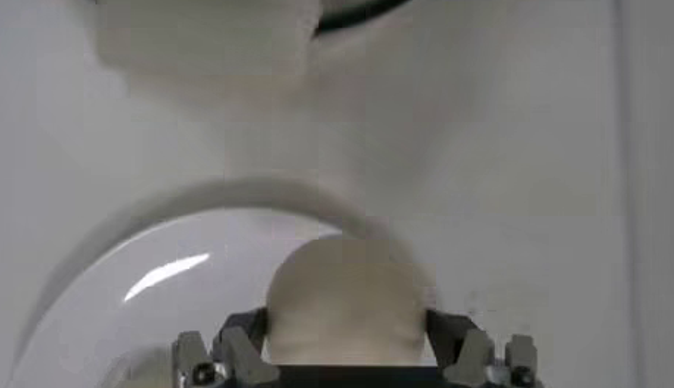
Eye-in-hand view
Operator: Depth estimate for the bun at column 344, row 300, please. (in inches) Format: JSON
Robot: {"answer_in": 8.6}
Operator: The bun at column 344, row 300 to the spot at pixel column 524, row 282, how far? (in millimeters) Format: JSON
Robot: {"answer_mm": 270}
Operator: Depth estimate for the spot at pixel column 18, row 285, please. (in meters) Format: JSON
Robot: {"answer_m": 0.347}
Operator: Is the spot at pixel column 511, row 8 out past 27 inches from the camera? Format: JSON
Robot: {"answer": false}
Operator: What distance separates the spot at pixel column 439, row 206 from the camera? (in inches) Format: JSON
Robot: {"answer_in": 16.6}
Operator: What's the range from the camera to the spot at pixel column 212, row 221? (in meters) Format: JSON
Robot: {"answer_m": 0.363}
